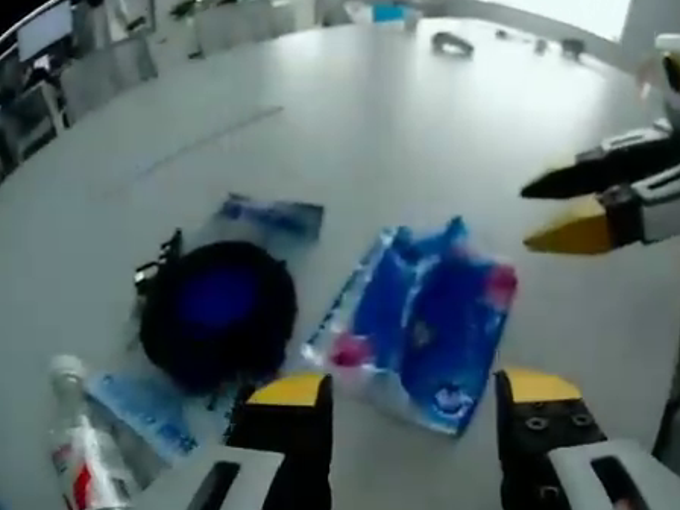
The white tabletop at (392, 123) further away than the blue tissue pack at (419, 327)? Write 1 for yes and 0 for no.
1
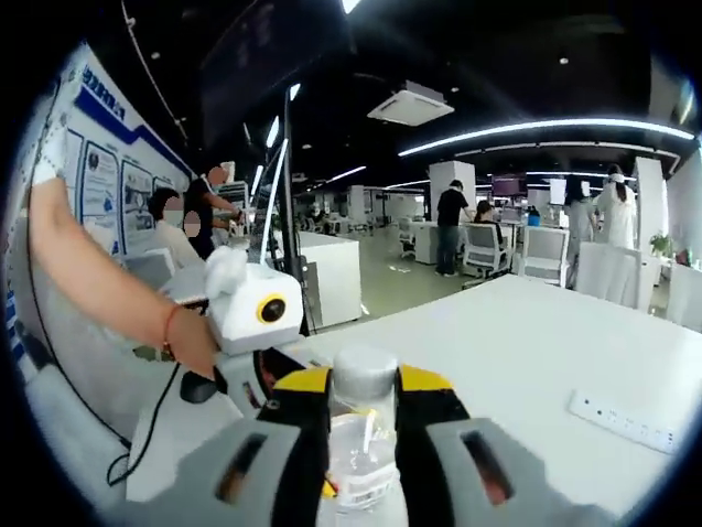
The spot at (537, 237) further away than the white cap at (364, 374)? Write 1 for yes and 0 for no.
1
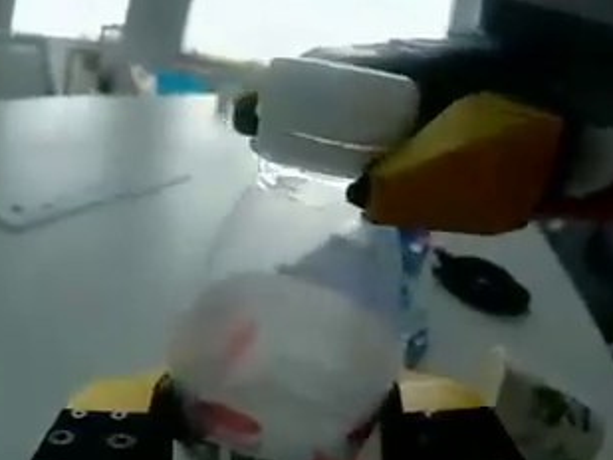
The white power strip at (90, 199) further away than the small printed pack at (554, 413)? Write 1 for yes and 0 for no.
1
